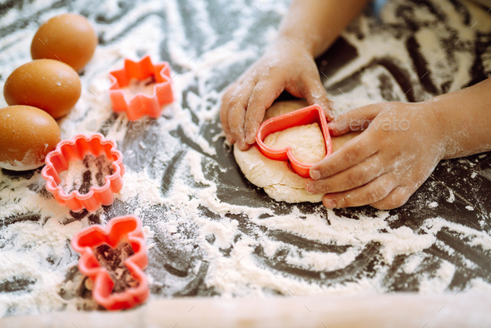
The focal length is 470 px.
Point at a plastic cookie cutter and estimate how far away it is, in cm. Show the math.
Pixel: (131, 262)
Opposite edges: (109, 221), (124, 308)
Size in pixels = √((124 − 109)² + (308 − 221)²) = 88 px
Physical size ≈ 5.8 cm
Depth = focal length × physical size / size in pixels = 470 × 5.8 / 88 = 31.0 cm
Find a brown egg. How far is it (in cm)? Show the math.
Pixel: (44, 86)
Opposite edges: (5, 83), (81, 89)
Size in pixels = √((81 − 5)² + (89 − 83)²) = 76 px
Physical size ≈ 5.8 cm
Depth = focal length × physical size / size in pixels = 470 × 5.8 / 76 = 35.9 cm
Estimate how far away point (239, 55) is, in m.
0.449
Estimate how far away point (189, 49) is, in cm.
45.3
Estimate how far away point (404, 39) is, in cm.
45.1
